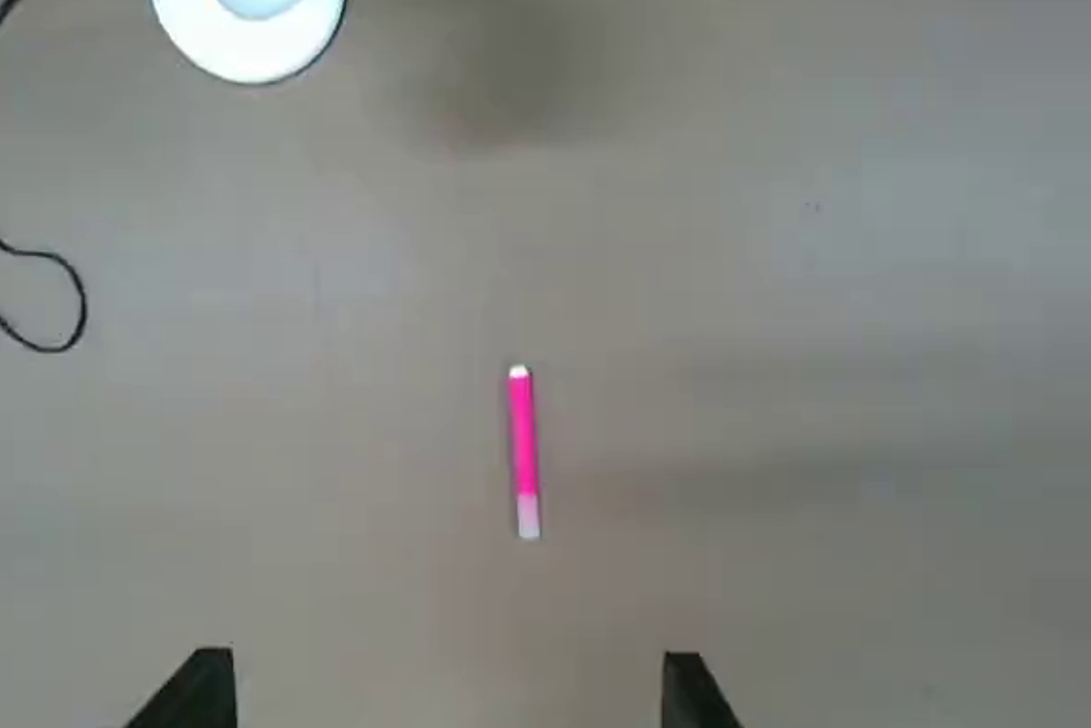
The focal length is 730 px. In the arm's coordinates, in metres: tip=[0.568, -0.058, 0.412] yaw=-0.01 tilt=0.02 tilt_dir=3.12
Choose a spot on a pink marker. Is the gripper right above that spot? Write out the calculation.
Pink marker: at (520, 392)
Where the gripper would land: (499, 424)
Error right in the image ≈ 0.017 m
Error up in the image ≈ 0.025 m
Image right, in the arm's axes = (cos(yaw), sin(yaw)) = (cos(-0.01), sin(-0.01)) = (1.000, -0.010)
Image up, in the arm's axes = (-sin(yaw), cos(yaw)) = (0.010, 1.000)
Move = error right × image right + error up × image up = 0.017 × (1.000, -0.010) + 0.025 × (0.010, 1.000) = (0.017, 0.025) m
Goal = tip + move = (0.568, -0.058) + (0.017, 0.025) = (0.585, -0.033) m
Distance to move = √(0.017² + 0.025²) = 0.030 m
Lined up (within 0.02 m)? 0.030 ≥ 0.02, so no
